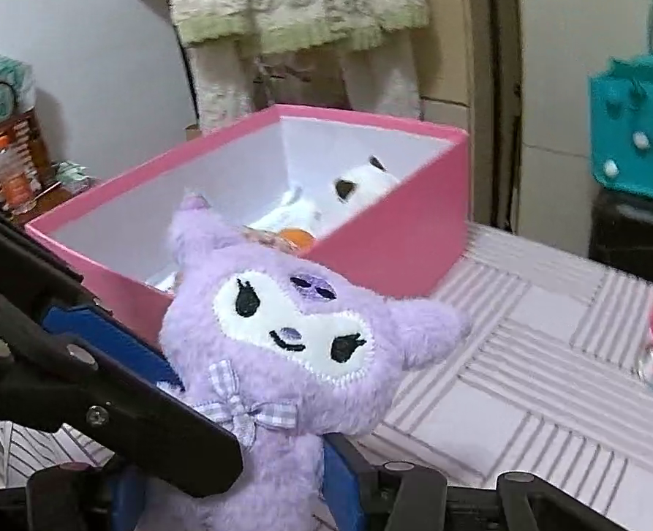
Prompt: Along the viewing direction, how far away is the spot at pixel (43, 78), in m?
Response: about 1.214 m

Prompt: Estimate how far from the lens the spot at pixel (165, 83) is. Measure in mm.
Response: about 1472 mm

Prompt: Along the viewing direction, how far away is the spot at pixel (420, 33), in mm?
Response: about 1204 mm

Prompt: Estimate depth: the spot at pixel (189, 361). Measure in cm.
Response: about 14.6 cm

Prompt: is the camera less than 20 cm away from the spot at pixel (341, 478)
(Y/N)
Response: Y

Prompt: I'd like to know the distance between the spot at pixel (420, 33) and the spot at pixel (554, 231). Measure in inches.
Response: about 21.4 in

